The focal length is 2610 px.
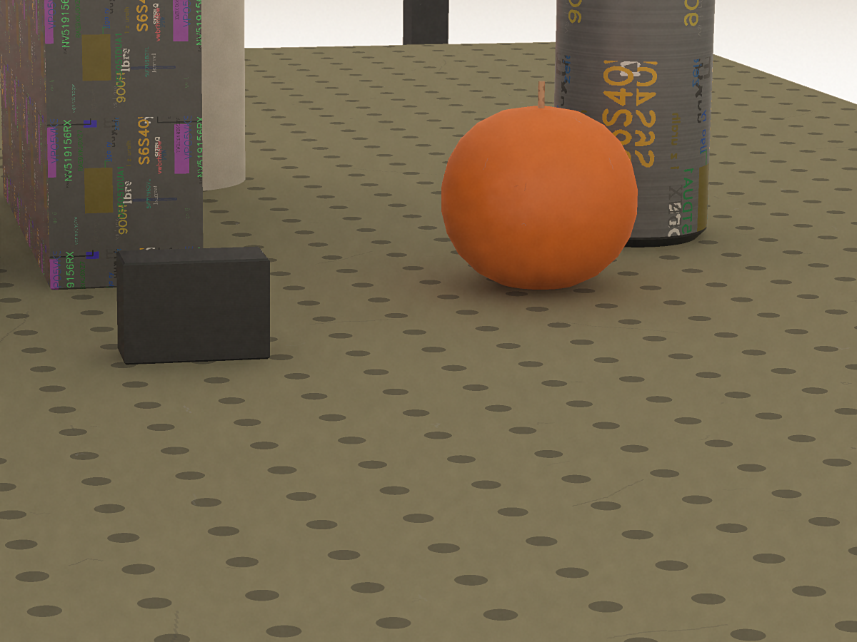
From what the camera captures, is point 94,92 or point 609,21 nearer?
point 94,92

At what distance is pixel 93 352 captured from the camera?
89.7 centimetres

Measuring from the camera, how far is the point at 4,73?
115.2cm

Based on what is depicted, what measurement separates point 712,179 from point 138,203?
14.08 inches

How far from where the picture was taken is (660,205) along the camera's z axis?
3.546 feet

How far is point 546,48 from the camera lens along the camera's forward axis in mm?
1741

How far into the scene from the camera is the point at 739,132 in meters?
1.396

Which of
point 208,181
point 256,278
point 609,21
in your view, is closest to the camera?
point 256,278

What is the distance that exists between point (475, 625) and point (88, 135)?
0.404m

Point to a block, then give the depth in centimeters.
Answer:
[193, 304], 88.0 centimeters

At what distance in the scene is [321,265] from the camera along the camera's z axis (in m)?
1.045

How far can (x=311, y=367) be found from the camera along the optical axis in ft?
2.890

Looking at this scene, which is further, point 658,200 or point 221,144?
point 221,144

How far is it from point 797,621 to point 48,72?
44.1 cm

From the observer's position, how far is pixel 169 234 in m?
0.999

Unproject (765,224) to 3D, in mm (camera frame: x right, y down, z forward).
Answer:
(147, -42, 1141)

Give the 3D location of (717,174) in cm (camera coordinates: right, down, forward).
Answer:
(14.0, -7.1, 126.6)

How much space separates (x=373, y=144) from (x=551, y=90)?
230mm
